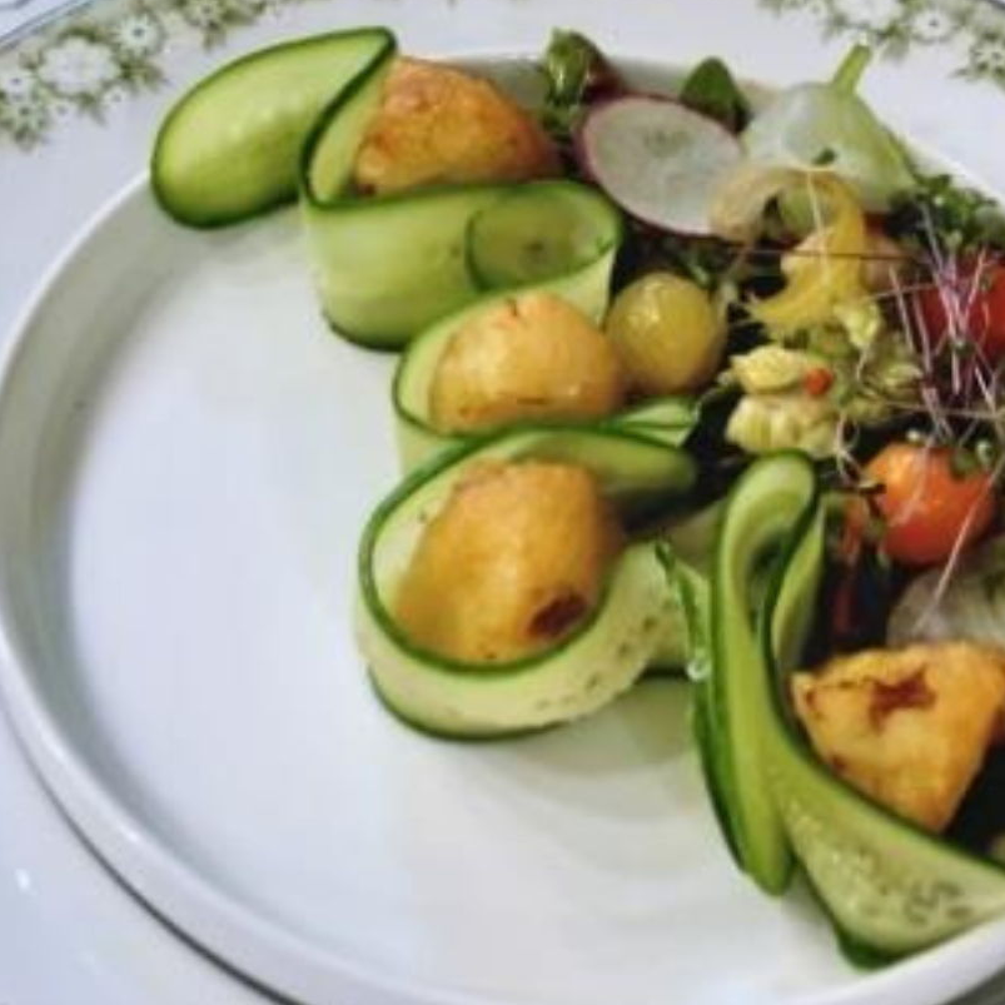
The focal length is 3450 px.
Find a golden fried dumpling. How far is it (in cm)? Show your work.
Location: (510, 563)
Edges: (414, 642), (598, 487)
Size in pixels = √((598 − 414)² + (642 − 487)²) = 241 px
Physical size ≈ 4.3 cm
Distance from the camera = focal length × physical size ÷ size in pixels = 3450 × 4.3 ÷ 241 = 61.6 cm
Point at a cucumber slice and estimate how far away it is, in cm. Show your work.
Location: (846, 825)
Edges: (752, 481), (928, 948)
Size in pixels = √((928 − 752)² + (948 − 481)²) = 499 px
Physical size ≈ 8.4 cm
Distance from the camera = focal length × physical size ÷ size in pixels = 3450 × 8.4 ÷ 499 = 58.1 cm
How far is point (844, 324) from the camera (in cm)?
67.2
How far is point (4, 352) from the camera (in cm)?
67.3
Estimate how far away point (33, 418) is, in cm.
67.7
